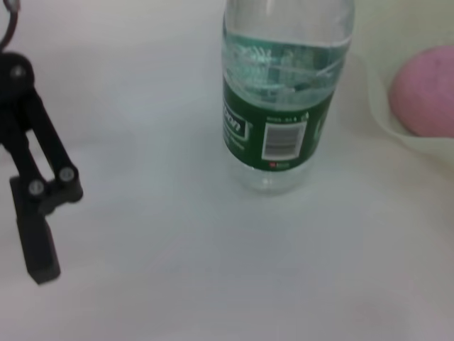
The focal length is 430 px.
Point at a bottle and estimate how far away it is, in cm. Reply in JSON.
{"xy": [286, 46], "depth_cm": 18.0}
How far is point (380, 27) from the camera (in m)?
0.31
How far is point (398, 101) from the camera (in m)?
0.29
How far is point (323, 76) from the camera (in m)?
0.20
